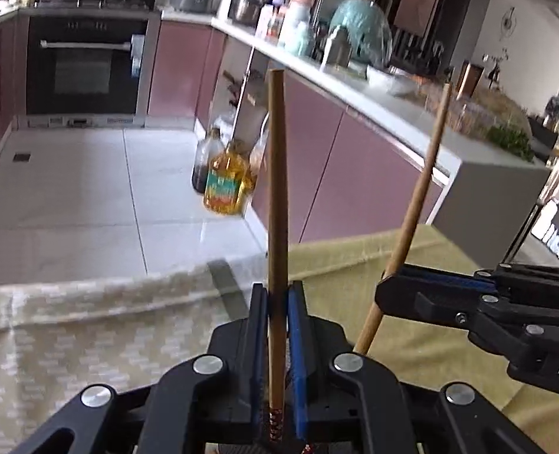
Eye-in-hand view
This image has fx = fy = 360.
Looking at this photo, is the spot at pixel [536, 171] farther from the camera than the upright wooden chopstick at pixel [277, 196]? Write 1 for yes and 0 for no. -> 1
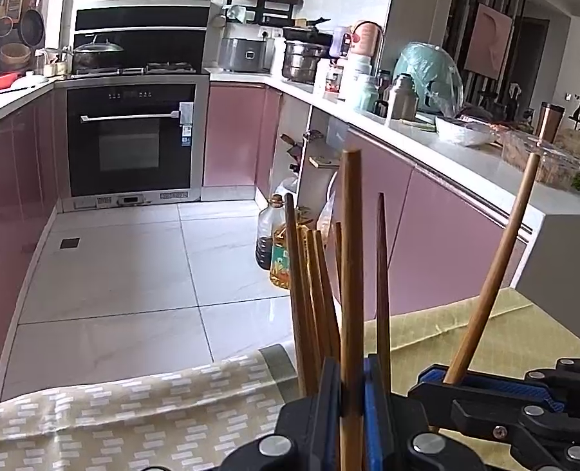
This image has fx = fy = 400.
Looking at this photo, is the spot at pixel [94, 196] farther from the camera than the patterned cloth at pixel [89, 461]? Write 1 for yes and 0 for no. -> 1
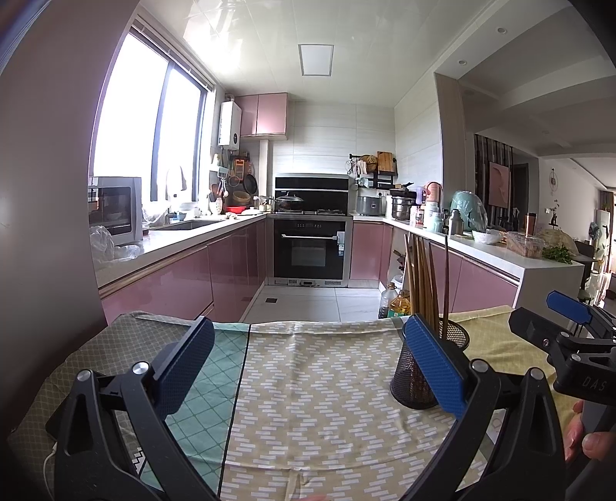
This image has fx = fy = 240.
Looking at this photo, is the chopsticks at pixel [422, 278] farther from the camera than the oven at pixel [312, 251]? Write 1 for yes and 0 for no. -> 0
